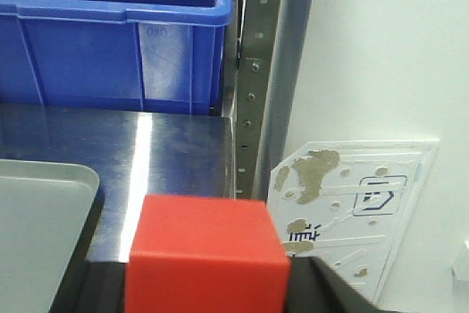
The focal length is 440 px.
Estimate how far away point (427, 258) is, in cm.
100.2
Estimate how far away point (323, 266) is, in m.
0.102
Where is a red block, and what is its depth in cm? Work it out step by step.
Position in the image: (209, 266)
Edge pixels: (126, 288), (284, 297)
Size in the image = √((284 − 126)² + (297 − 288)²) = 158 px
Real size ≈ 3.2 cm
Distance from the camera = focal length × real size ÷ size in the image = 440 × 3.2 ÷ 158 = 8.9 cm
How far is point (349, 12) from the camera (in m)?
0.708
